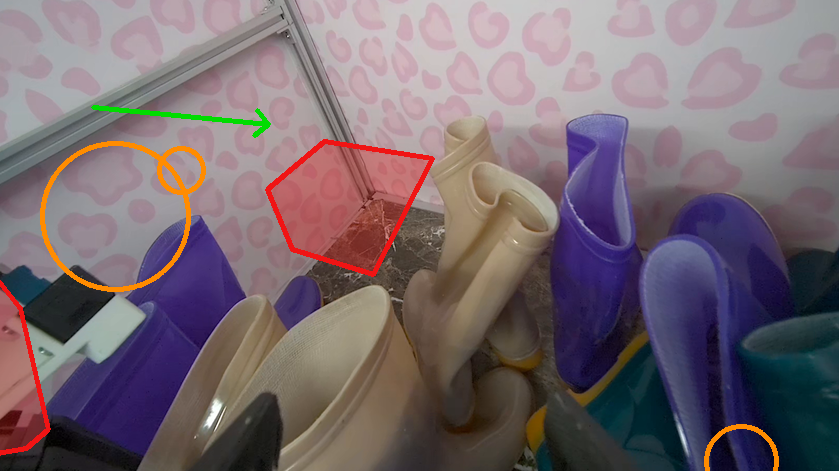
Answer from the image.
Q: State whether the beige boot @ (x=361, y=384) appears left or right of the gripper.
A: left
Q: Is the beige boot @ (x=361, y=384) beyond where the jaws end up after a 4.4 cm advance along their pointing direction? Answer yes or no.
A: yes
